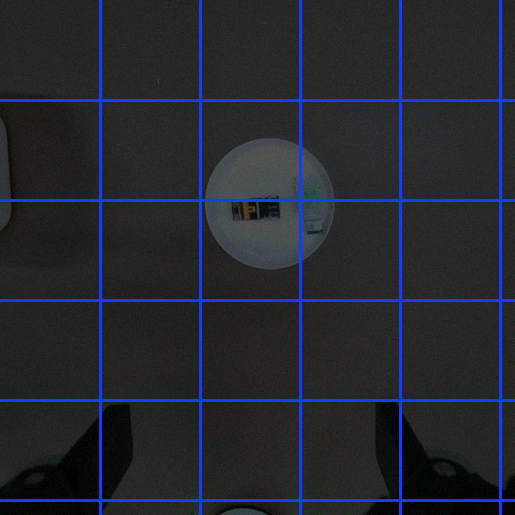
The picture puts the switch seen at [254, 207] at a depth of 572 millimetres.
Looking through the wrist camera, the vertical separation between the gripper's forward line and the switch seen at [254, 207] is 83 millimetres up.
